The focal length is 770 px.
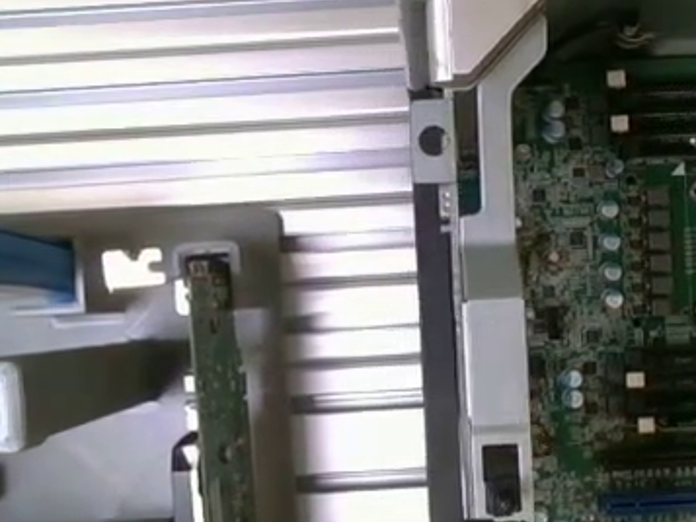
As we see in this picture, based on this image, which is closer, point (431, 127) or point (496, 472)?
point (496, 472)

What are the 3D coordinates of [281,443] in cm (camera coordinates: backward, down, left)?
(-37.9, 8.9, 3.2)

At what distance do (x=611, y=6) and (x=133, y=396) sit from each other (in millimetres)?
262

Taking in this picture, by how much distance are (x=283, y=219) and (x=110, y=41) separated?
12.4 centimetres

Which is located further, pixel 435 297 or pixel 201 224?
pixel 201 224

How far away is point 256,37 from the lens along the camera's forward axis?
396 mm

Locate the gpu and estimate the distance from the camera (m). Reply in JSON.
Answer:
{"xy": [219, 439], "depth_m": 0.324}

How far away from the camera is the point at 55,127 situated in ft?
1.330

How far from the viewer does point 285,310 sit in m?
0.386

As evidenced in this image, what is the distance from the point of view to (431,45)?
8.77 inches

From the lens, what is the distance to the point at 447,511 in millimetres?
355

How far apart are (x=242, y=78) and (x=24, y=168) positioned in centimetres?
11.7

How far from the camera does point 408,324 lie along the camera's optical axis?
378 millimetres

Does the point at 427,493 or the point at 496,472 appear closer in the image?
the point at 496,472

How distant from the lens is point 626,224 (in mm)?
347

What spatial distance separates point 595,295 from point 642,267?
2.5 centimetres

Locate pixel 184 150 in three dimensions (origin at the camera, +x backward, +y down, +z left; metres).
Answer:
(-0.397, -0.054, 0.080)

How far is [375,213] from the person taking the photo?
1.257ft
